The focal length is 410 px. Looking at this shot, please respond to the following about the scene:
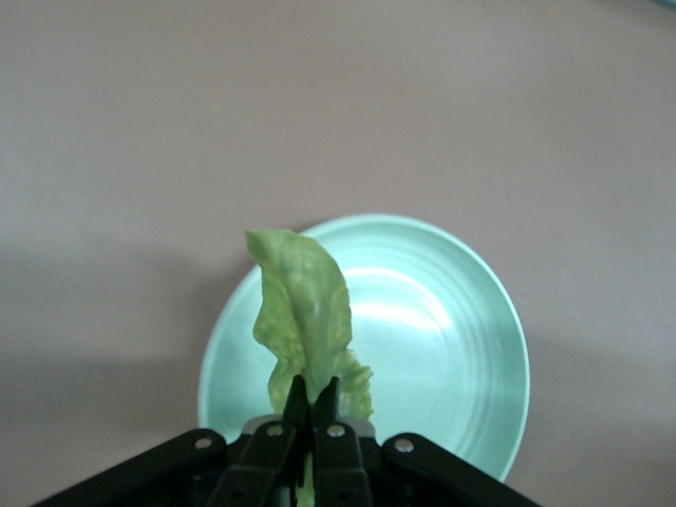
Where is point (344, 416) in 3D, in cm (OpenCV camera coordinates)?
(0.1, 5.2, 13.5)

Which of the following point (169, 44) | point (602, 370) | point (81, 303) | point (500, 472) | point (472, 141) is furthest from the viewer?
point (602, 370)

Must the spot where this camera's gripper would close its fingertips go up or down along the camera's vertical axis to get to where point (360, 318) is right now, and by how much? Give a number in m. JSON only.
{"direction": "up", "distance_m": 0.025}

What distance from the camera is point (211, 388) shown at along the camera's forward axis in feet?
0.656

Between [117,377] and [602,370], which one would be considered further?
[602,370]

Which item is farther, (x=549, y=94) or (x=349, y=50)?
(x=549, y=94)

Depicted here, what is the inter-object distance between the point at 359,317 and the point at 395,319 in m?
0.025

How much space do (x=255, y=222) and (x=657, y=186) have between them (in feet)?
1.113

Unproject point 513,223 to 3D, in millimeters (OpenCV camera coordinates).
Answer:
(127, -26, 301)

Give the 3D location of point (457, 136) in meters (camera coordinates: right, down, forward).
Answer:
(0.083, -0.086, 0.291)

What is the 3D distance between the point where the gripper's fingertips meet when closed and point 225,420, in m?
0.071

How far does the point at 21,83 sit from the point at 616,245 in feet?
1.366

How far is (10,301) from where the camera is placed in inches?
8.15

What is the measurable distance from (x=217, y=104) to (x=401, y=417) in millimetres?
224

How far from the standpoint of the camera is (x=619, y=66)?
13.41 inches

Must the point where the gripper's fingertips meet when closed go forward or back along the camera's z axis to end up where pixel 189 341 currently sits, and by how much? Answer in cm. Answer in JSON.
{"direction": "forward", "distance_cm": 6.7}

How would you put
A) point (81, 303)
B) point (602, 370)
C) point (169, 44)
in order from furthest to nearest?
1. point (602, 370)
2. point (169, 44)
3. point (81, 303)

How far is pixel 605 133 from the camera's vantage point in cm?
33.3

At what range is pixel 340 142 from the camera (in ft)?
0.866

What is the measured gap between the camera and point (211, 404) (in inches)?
7.89

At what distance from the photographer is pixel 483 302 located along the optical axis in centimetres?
26.9

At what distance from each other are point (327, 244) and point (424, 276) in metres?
0.070

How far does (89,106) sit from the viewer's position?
223 mm

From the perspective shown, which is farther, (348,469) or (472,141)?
(472,141)

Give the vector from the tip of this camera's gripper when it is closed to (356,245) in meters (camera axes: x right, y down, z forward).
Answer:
(0.019, -0.070, 0.078)

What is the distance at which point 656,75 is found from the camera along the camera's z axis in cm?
35.2

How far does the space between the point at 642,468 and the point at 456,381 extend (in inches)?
7.61
